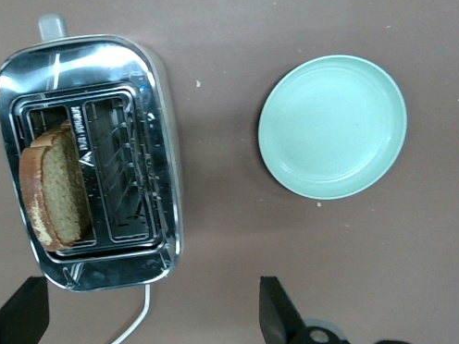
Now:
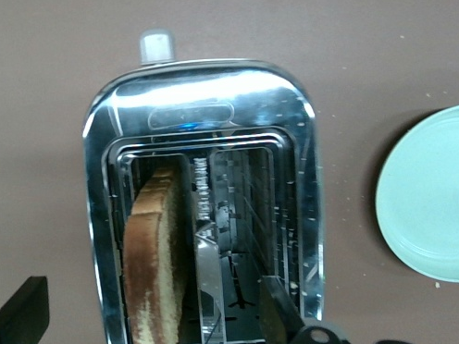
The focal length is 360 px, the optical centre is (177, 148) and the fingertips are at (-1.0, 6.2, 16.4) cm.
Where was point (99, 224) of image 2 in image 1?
[12, 158]
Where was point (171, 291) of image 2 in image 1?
[70, 203]
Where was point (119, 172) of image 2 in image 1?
[23, 120]
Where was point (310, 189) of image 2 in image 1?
[154, 124]
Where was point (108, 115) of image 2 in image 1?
[9, 80]
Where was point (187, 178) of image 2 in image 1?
[69, 121]
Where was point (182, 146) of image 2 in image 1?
[64, 99]
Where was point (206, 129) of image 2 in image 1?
[76, 86]
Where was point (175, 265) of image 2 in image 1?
[72, 186]
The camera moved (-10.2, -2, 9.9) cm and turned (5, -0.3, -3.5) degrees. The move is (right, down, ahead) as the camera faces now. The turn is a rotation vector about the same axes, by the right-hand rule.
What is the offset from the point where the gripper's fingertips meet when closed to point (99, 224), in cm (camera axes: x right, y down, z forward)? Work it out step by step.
In image 1: (12, 158)
Lens distortion: small
With the camera's turn undone = (12, 158) rotated by (-5, 0.3, 3.5) degrees = (12, 179)
Parallax in x = 12 - 99 = -87 px
Pixels from centre = 12 - 177 = -165 px
Depth = (focal length * move right - pixels from centre * move ahead) / parallax = (360 * (-10.2) - (-165) * 9.9) / (-87) = (-3672 - (-1633.5)) / (-87) = -2038.5 / (-87) = 23.4 cm
Right of the camera = (x - centre x) * depth / focal length = (99 - 177) * 23.4 / 360 = -5.1 cm
Down from the camera = (y - centre y) * depth / focal length = (224 - 148) * 23.4 / 360 = 4.9 cm
Offset = (right, down, depth) - fingertips = (-5.1, 4.9, 23.4) - (-1.0, 6.2, 16.4) = (-4.1, -1.3, 7.0) cm
Would closing now pinch that exact spot? no
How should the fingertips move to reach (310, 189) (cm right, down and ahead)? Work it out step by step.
In image 1: (154, 124)
Lens distortion: small
With the camera's turn undone = (154, 124) rotated by (-5, 0.3, 3.5) degrees = (156, 154)
Parallax in x = 156 - 310 = -154 px
Pixels from centre = 156 - 177 = -21 px
Depth = (focal length * move right - pixels from centre * move ahead) / parallax = (360 * (-10.2) - (-21) * 9.9) / (-154) = (-3672 - (-207.9)) / (-154) = -3464.1 / (-154) = 22.5 cm
Right of the camera = (x - centre x) * depth / focal length = (310 - 177) * 22.5 / 360 = 8.3 cm
Down from the camera = (y - centre y) * depth / focal length = (189 - 148) * 22.5 / 360 = 2.6 cm
Offset = (right, down, depth) - fingertips = (8.3, 2.6, 22.5) - (-1.0, 6.2, 16.4) = (9.3, -3.6, 6.1) cm
Would closing now pinch that exact spot? no
